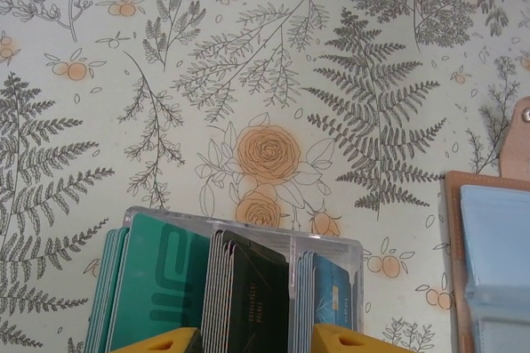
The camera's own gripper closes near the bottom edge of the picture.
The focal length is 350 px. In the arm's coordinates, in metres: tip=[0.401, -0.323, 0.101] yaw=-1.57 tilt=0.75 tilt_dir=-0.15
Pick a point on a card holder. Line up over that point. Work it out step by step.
Card holder: pixel (498, 215)
Spot straight below the gripper: (243, 338)
Gap right in the image ≈ 0.161 m
Gap up in the image ≈ 0.065 m
Image right, in the arm's axes = (cos(yaw), sin(yaw)) = (cos(-1.57), sin(-1.57)) = (0.001, -1.000)
Image up, in the arm's axes = (-sin(yaw), cos(yaw)) = (1.000, 0.001)
Move = gap right × image right + gap up × image up = 0.161 × (0.001, -1.000) + 0.065 × (1.000, 0.001) = (0.065, -0.161) m
New position = tip + move = (0.401, -0.323) + (0.065, -0.161) = (0.466, -0.484) m
Length of the move = √(0.065² + (-0.161)²) = 0.174 m
Lined up before moving (within 0.02 m)? 0.174 ≥ 0.02, so no
